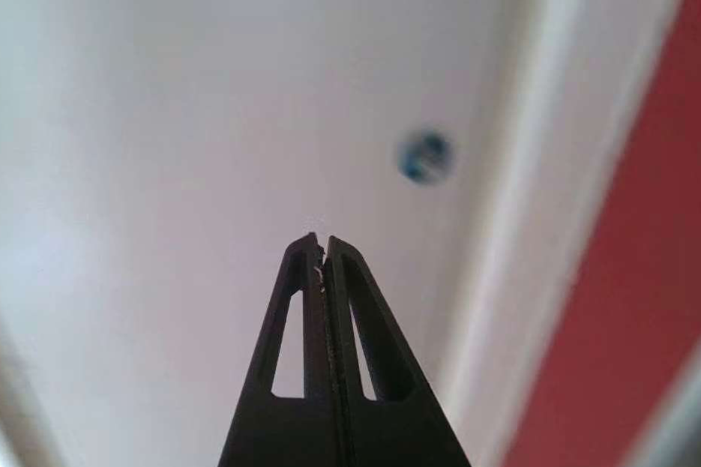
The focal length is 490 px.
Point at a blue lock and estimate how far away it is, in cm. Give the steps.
Pixel: (424, 157)
Edges: (423, 185), (428, 129)
Apparent span = √((428 − 423)² + (185 − 129)²) = 56 px
Real span ≈ 5.5 cm
Depth = focal length × real span / apparent span = 490 × 5.5 / 56 = 48.1 cm
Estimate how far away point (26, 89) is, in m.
0.398
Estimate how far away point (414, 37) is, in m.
0.428
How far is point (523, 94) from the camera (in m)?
0.459
